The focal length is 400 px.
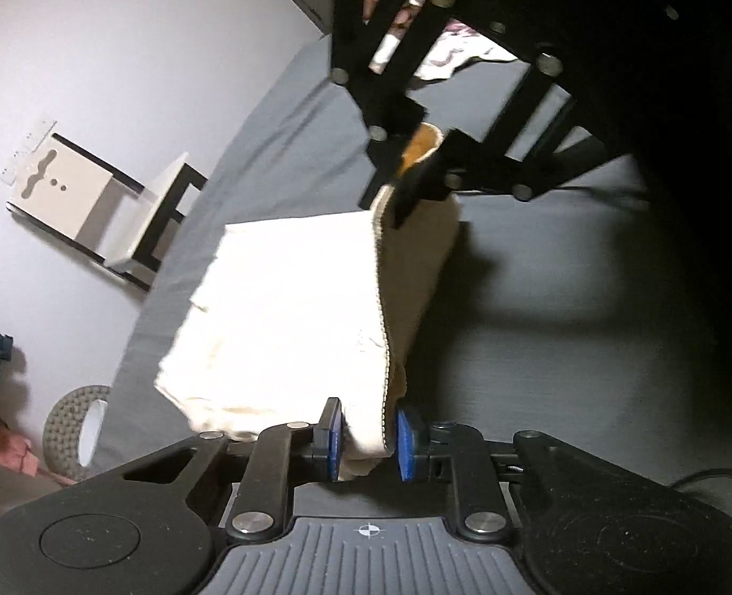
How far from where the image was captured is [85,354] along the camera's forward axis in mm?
1323

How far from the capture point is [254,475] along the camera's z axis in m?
0.08

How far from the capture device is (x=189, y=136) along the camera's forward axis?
1.64 meters

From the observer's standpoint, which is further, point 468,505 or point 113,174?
point 113,174

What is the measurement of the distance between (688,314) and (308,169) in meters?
0.41

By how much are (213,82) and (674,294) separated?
6.879 ft

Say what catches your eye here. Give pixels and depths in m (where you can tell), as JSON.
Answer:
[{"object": "grey bed sheet", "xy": [556, 370], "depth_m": 0.194}, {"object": "cream garment", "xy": [285, 317]}, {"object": "small white-and-black stand", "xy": [99, 210], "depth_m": 1.316}, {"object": "perforated grey stool", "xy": [75, 439]}]

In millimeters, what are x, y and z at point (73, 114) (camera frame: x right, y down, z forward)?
(-1218, -779, 1187)

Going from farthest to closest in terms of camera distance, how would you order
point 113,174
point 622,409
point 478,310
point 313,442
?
1. point 113,174
2. point 478,310
3. point 622,409
4. point 313,442

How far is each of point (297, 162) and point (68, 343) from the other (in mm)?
1400

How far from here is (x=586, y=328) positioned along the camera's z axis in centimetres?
19.3

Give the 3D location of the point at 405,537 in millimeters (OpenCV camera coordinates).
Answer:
(6, 39, 56)

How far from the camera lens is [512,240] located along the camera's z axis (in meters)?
0.25

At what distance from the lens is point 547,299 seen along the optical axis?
21.5cm

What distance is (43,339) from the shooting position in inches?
46.21

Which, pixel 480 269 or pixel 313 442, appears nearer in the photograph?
pixel 313 442

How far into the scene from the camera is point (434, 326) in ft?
0.82

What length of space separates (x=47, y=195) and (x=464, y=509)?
168.0cm
